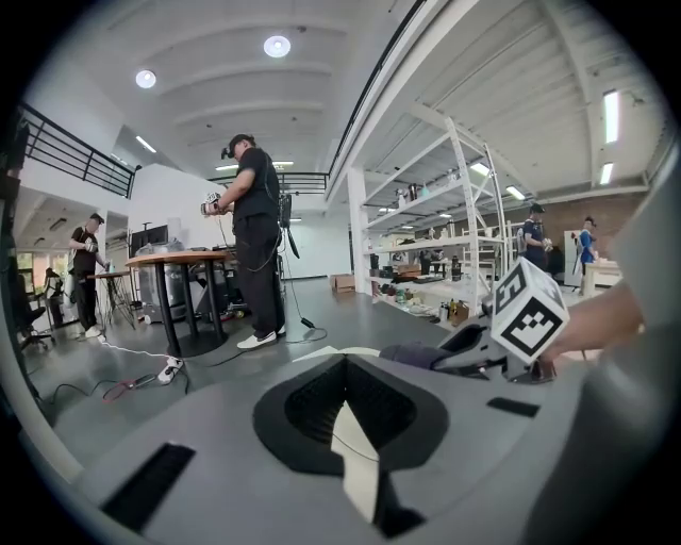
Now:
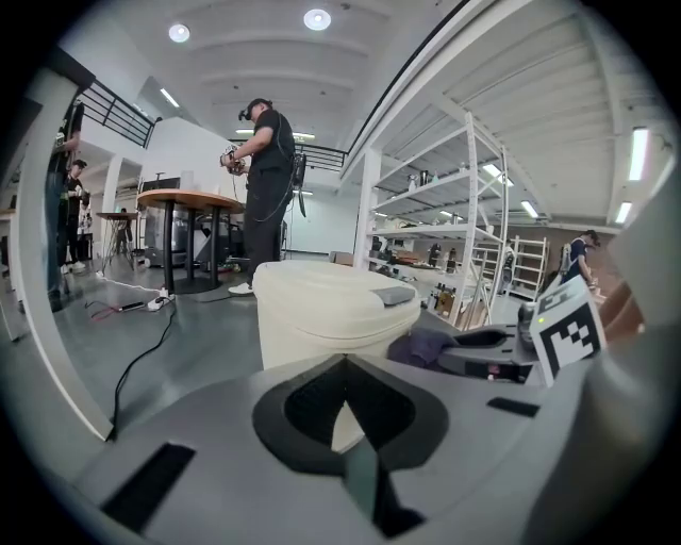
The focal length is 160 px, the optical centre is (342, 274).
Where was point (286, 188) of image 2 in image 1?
[276, 233]
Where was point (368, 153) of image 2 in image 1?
[350, 172]
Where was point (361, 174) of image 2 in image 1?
[346, 193]
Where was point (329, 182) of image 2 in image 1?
[315, 206]
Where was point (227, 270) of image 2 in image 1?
[230, 318]
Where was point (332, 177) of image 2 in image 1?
[317, 200]
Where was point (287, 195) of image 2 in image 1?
[278, 240]
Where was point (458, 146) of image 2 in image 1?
[441, 152]
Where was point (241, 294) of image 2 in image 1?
[250, 348]
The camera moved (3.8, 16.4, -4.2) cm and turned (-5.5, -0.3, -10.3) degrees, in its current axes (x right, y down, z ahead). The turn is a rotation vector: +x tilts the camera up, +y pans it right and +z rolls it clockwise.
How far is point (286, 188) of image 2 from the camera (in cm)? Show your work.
Match in image 1: (276, 233)
Lens distortion: too large to triangulate
Estimated depth ~ 108.6 cm
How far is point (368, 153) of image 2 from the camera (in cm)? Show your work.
Match in image 1: (350, 172)
Lens distortion: too large to triangulate
Estimated depth ~ 252.0 cm
